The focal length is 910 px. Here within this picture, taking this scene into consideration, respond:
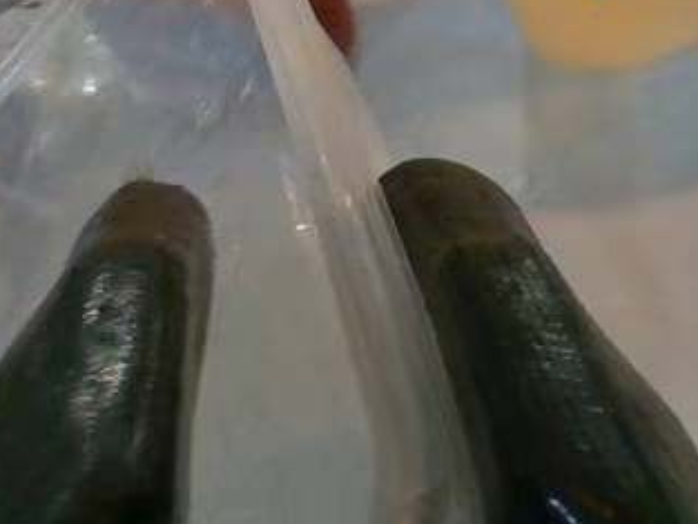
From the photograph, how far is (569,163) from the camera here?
187 mm

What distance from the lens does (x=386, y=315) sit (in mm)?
80

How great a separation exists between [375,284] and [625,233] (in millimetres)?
99

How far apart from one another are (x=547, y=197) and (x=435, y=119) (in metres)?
0.04

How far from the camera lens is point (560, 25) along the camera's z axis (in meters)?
0.18

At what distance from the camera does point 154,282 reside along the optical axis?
70 millimetres

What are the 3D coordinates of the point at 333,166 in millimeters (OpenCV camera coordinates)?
(-2, -10, 99)

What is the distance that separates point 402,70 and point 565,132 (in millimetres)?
51

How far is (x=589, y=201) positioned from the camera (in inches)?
7.03

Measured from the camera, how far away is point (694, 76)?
0.608ft

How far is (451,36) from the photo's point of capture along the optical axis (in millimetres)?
227

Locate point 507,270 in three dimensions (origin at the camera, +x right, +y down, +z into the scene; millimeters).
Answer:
(12, 1, 74)

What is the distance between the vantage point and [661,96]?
187 mm

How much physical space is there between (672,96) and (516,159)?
0.03 metres

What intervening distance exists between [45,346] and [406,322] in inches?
1.17

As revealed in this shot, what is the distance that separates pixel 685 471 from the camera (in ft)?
0.21

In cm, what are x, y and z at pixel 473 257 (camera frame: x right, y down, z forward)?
(1.0, -0.1, 7.6)

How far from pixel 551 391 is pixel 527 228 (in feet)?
0.07
